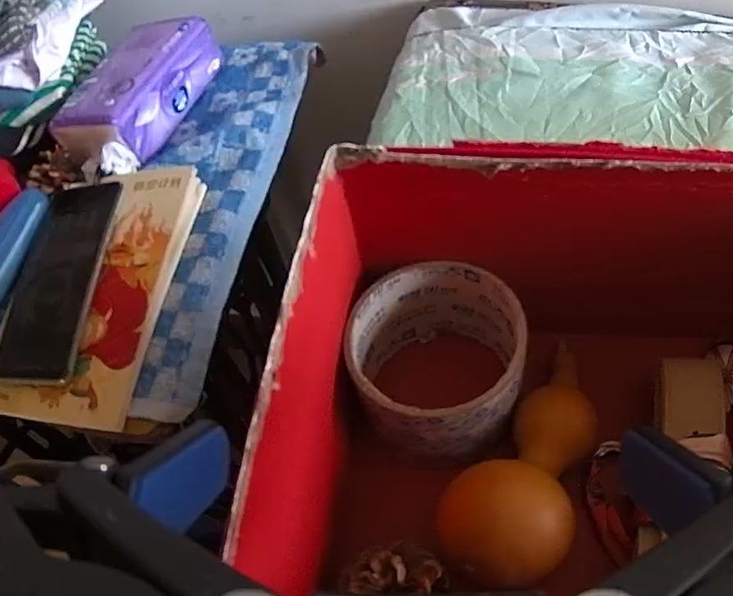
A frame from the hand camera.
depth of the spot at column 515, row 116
The spot at column 515, row 116 sits about 44.1 centimeters away.

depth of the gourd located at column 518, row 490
The gourd located at column 518, row 490 sits about 22.3 centimeters away.

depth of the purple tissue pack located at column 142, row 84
The purple tissue pack located at column 142, row 84 sits about 46.9 centimeters away.

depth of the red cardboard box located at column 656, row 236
The red cardboard box located at column 656, row 236 sits about 24.8 centimeters away.

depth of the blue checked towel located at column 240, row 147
The blue checked towel located at column 240, row 147 sits about 47.7 centimeters away.

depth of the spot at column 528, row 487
The spot at column 528, row 487 sits about 22.4 centimeters away.

